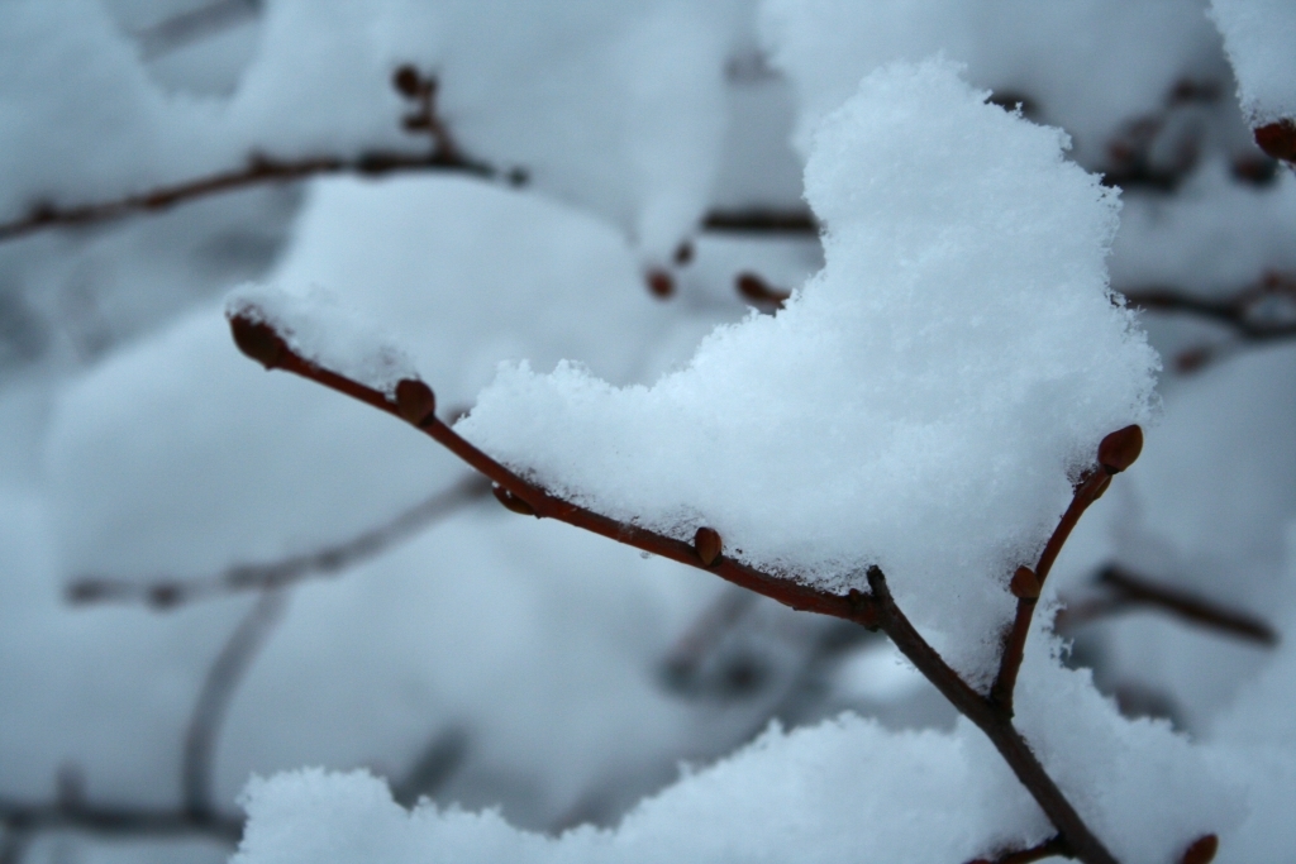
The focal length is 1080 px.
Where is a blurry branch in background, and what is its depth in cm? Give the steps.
Location: (284, 568)
Endpoints: (74, 602), (486, 490)
Apparent span = √((486 - 74)² + (602 - 490)²) = 427 px
Physical span ≈ 8.5 cm
Depth = focal length · physical span / apparent span = 1080 · 8.5 / 427 = 21.5 cm
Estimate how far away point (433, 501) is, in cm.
21.9
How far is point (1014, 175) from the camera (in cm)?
8.7
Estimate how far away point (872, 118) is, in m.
0.091
